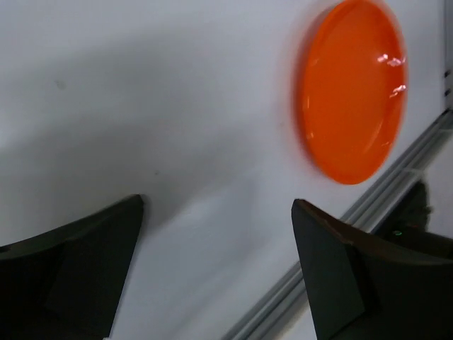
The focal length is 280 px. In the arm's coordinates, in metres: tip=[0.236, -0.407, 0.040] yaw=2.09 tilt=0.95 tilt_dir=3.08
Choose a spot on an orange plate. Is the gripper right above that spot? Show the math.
Orange plate: at (350, 98)
Spot straight below the gripper: (190, 194)
Gap right in the image ≈ 0.163 m
Gap up in the image ≈ 0.070 m
Image right, in the arm's axes = (cos(yaw), sin(yaw)) = (cos(2.09), sin(2.09)) = (-0.496, 0.868)
Image up, in the arm's axes = (-sin(yaw), cos(yaw)) = (-0.868, -0.496)
Move = gap right × image right + gap up × image up = 0.163 × (-0.496, 0.868) + 0.070 × (-0.868, -0.496) = (-0.142, 0.107) m
Goal = tip + move = (0.236, -0.407) + (-0.142, 0.107) = (0.094, -0.300) m
Length of the move = √((-0.142)² + 0.107²) = 0.178 m
Lined up (within 0.02 m)? 0.178 ≥ 0.02, so no
